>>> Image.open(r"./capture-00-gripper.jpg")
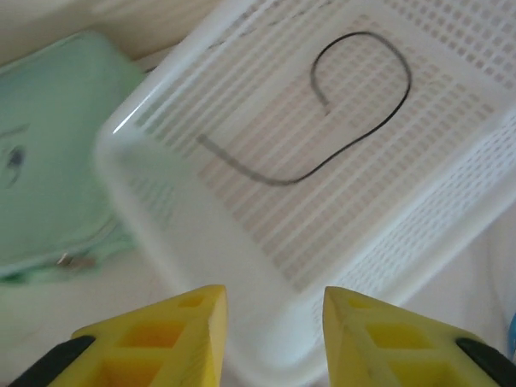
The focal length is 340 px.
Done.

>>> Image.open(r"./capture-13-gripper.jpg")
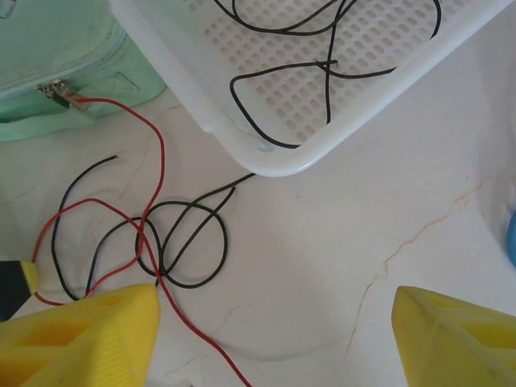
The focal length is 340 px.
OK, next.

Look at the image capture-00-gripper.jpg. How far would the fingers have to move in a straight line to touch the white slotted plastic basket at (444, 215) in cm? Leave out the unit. 18.6
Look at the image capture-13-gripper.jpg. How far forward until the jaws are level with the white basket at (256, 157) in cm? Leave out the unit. 12.1
